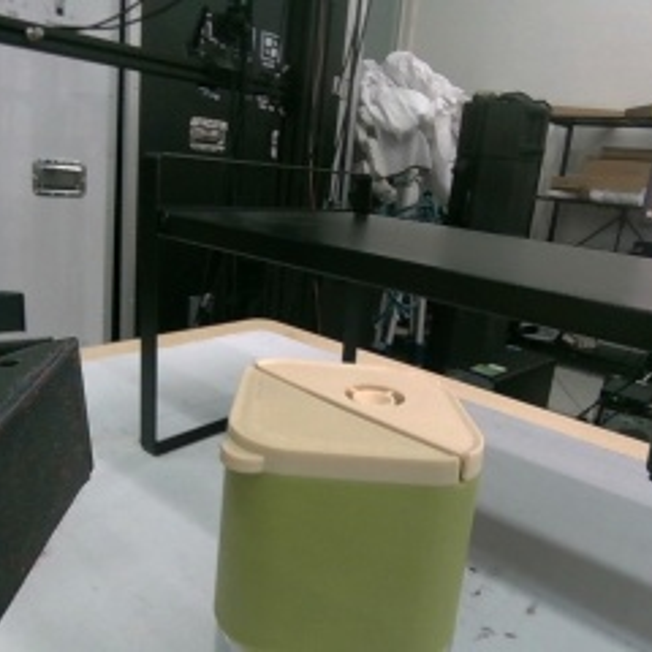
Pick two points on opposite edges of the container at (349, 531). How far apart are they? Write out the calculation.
Physical span ~ 5.5 cm
Edges: (221, 503), (474, 513)
Span in the image = sqrt((474 - 221)**2 + (513 - 503)**2) = 253 px
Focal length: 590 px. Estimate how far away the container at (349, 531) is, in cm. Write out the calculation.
Depth = focal length * physical span / span in the image = 590 * 5.5 / 253 = 12.8 cm
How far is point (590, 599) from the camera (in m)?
0.272
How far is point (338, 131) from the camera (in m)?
2.601
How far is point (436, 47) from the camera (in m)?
3.376
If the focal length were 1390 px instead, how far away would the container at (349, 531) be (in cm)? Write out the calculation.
Depth = focal length * physical span / span in the image = 1390 * 5.5 / 253 = 30.2 cm
